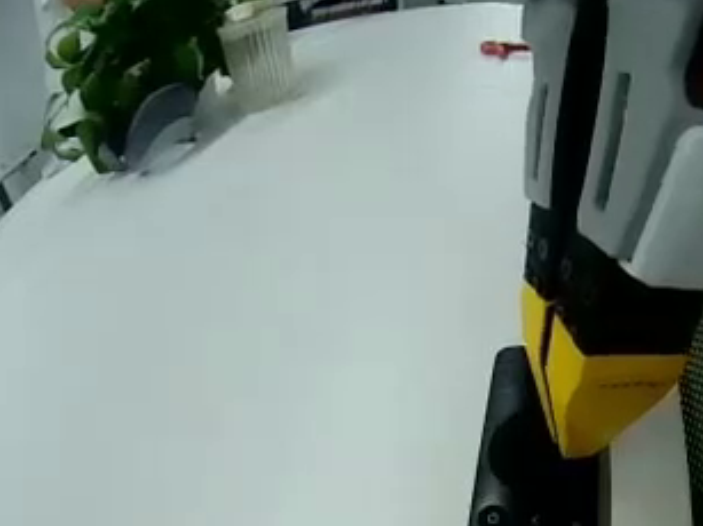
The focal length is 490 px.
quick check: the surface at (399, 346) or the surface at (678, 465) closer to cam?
The surface at (678, 465).

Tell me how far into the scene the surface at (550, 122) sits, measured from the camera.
Roughly 10.9 centimetres.

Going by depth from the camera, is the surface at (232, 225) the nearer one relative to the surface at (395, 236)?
No.

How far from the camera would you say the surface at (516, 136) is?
Roughly 35.4 centimetres.

